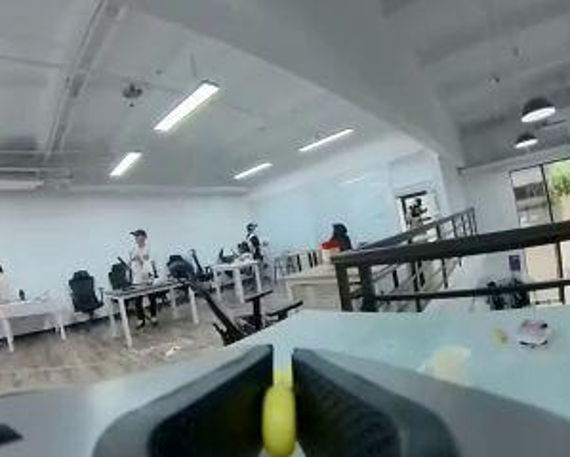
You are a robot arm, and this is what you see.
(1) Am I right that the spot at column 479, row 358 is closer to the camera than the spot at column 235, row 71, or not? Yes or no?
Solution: Yes
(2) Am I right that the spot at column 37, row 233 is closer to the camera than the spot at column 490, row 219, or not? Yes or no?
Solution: Yes
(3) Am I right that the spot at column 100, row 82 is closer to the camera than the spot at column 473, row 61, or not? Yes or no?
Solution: Yes
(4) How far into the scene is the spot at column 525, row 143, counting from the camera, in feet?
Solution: It's roughly 16.0 ft from the lens.
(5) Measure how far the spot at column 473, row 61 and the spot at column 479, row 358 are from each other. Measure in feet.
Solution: Just about 17.1 ft.
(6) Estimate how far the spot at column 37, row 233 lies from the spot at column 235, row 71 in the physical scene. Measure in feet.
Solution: 15.3 ft
